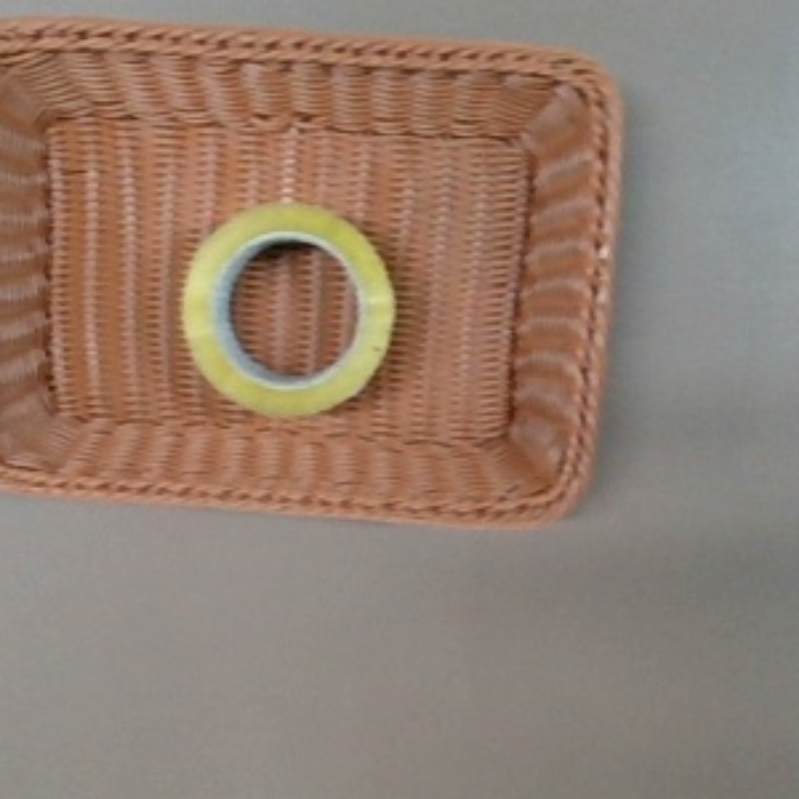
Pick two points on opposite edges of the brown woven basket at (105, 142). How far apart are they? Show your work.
Real span: about 24.5 cm
Edges: (262, 507), (291, 34)
Span in the image = sqrt((291 - 262)^2 + (507 - 34)^2) = 474 px
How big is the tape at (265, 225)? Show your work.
Real span: about 11.6 cm
Edges: (288, 203), (288, 416)
Span in the image = 416 - 203 = 213 px
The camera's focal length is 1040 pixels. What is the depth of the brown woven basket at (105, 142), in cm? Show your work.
Depth = focal length * real span / span in the image = 1040 * 24.5 / 474 = 53.8 cm
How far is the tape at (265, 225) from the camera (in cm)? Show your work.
Depth = focal length * real span / span in the image = 1040 * 11.6 / 213 = 56.6 cm
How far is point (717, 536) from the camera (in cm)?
61.7
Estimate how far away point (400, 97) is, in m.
0.551
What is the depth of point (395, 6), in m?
0.566
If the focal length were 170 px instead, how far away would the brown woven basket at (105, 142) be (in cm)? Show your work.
Depth = focal length * real span / span in the image = 170 * 24.5 / 474 = 8.8 cm
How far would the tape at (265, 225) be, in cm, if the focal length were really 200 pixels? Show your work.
Depth = focal length * real span / span in the image = 200 * 11.6 / 213 = 10.9 cm
